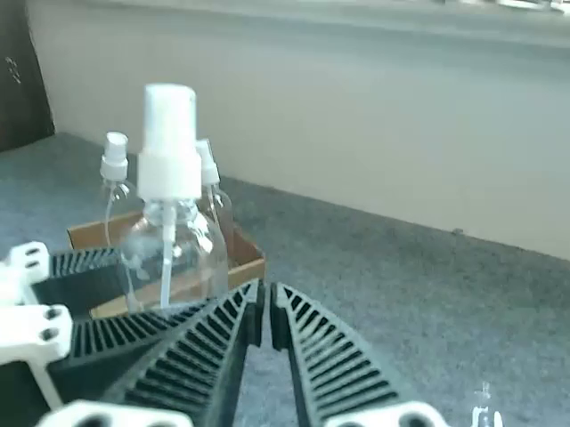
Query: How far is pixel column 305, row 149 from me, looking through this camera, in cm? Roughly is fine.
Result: 55cm.
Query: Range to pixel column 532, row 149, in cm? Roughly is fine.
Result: 43cm.
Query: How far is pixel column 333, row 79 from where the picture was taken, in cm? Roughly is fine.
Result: 49cm.
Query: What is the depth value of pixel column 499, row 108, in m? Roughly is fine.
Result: 0.43m.
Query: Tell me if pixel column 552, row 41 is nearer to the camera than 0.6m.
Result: Yes.
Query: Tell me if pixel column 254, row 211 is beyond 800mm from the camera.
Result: No.
